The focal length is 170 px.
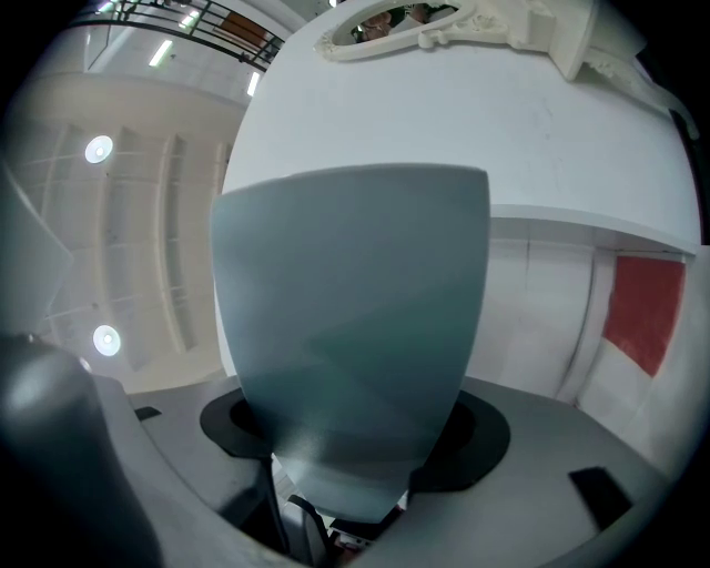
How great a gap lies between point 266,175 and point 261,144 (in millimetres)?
269

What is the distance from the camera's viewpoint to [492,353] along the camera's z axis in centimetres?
36.2

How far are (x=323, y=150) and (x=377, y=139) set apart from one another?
0.719 ft

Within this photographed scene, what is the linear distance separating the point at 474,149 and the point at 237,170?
1359 millimetres

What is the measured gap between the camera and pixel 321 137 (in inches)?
20.46

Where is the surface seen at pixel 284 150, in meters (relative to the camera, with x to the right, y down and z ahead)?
(-0.320, -0.629, 0.632)

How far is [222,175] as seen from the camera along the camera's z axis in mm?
3561

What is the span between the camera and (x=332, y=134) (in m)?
0.494

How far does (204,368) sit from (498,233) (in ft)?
16.922

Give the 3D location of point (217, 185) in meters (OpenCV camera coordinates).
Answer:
(-3.832, -2.799, 3.594)

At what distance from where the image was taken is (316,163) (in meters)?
0.542

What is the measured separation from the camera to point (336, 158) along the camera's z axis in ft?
1.624

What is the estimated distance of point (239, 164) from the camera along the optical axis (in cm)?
90.3

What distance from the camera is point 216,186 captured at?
11.760 feet

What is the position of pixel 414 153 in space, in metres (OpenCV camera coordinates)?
(0.167, -0.354, 0.372)

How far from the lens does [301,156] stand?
1.905ft
